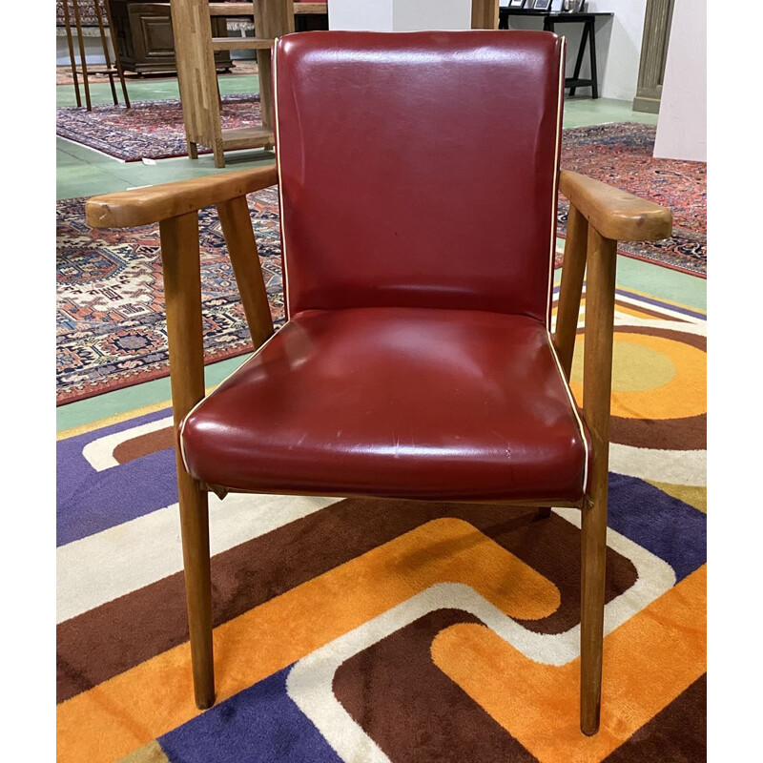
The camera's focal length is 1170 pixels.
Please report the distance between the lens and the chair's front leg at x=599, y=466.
Approximately 4.5 feet

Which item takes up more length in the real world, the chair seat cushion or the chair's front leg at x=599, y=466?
The chair's front leg

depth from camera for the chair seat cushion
Approximately 4.6 feet

